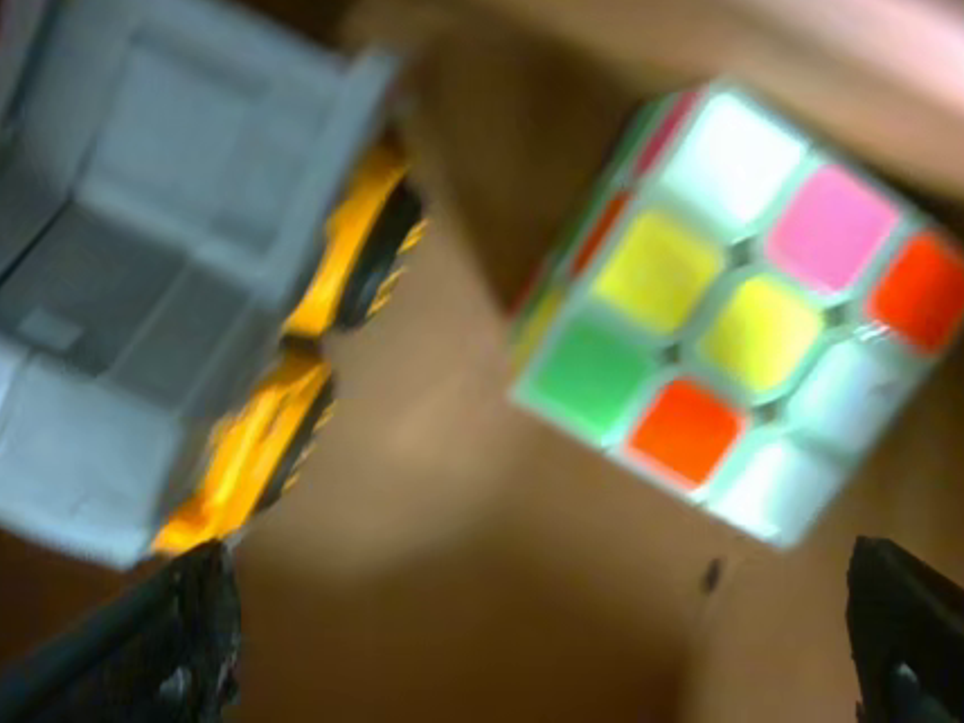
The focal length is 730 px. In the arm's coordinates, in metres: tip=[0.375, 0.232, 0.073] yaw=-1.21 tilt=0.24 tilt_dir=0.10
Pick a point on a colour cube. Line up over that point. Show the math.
Colour cube: pixel (751, 302)
Going straight down, the gripper lands at: (502, 395)
Offset right in the image ≈ 0.037 m
Offset up in the image ≈ 0.032 m
Image right, in the arm's axes = (cos(yaw), sin(yaw)) = (cos(-1.21), sin(-1.21)) = (0.353, -0.936)
Image up, in the arm's axes = (-sin(yaw), cos(yaw)) = (0.936, 0.353)
Move = offset right × image right + offset up × image up = 0.037 × (0.353, -0.936) + 0.032 × (0.936, 0.353) = (0.043, -0.023) m
New position = tip + move = (0.375, 0.232) + (0.043, -0.023) = (0.418, 0.209) m
Length of the move = √(0.043² + (-0.023)²) = 0.049 m
Lined up to begin with (within 0.02 m)? 0.049 ≥ 0.02, so no
